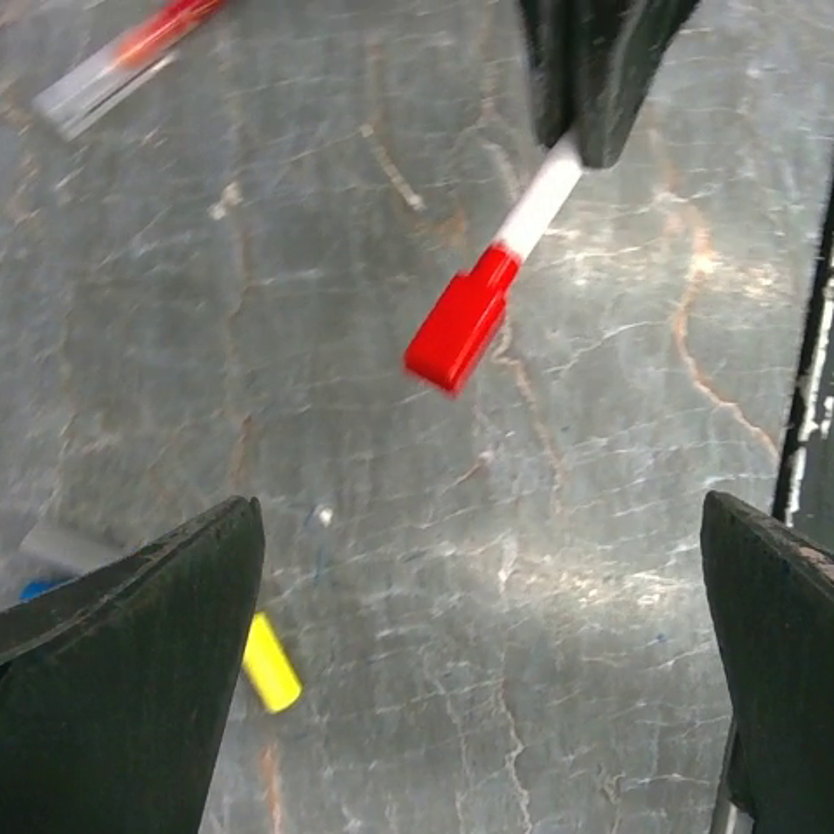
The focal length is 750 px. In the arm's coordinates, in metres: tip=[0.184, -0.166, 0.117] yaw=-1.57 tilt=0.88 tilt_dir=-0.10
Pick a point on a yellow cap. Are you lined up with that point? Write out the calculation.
Yellow cap: at (264, 661)
Going straight down, the gripper lands at: (444, 470)
Offset right in the image ≈ -0.060 m
Offset up in the image ≈ -0.061 m
Image right, in the arm's axes = (cos(yaw), sin(yaw)) = (cos(-1.57), sin(-1.57)) = (0.001, -1.000)
Image up, in the arm's axes = (-sin(yaw), cos(yaw)) = (1.000, 0.001)
Move = offset right * image right + offset up * image up = -0.060 * (0.001, -1.000) + (-0.061) * (1.000, 0.001) = (-0.061, 0.060) m
Goal = tip + move = (0.184, -0.166) + (-0.061, 0.060) = (0.123, -0.106) m
Length of the move = sqrt((-0.061)^2 + 0.060^2) = 0.086 m
Lined up (within 0.02 m)? 0.086 >= 0.02, so no
